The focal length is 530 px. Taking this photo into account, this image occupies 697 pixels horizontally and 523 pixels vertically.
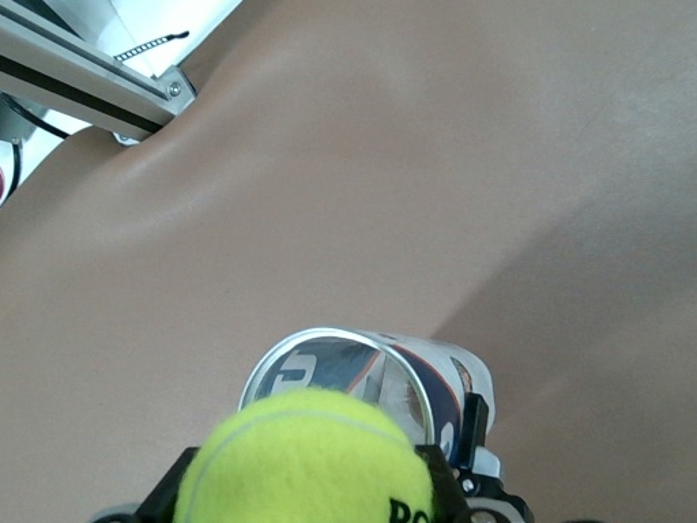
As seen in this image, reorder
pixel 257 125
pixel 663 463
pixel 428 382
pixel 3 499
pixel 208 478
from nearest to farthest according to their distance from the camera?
pixel 208 478, pixel 428 382, pixel 663 463, pixel 257 125, pixel 3 499

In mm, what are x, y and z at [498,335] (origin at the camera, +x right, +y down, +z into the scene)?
(105, 52, 366)

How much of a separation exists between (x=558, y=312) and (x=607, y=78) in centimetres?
15.9

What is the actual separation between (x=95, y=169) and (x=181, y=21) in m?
0.146

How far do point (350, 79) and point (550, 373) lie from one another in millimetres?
256

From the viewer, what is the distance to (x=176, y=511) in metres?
0.121

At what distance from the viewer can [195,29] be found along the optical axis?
44.3cm

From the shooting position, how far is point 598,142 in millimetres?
352

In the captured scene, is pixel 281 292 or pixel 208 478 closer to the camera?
pixel 208 478

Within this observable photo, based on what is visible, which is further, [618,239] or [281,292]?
[281,292]

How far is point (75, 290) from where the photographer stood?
0.460m

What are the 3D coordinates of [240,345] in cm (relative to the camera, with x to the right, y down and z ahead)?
(-8.6, 6.7, 41.7)

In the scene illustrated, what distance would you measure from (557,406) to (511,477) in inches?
2.34

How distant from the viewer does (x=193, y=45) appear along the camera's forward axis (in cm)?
43.8

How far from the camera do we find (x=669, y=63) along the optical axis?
1.121ft

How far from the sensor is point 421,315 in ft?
1.248

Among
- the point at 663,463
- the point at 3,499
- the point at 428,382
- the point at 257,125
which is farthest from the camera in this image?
the point at 3,499

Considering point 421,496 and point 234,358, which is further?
point 234,358

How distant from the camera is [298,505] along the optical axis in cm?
10.8

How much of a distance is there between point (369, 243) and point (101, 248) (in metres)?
0.236

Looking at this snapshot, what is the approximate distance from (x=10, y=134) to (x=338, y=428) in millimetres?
506

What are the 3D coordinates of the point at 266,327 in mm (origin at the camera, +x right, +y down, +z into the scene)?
(-64, 52, 412)

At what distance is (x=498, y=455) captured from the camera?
1.190 feet
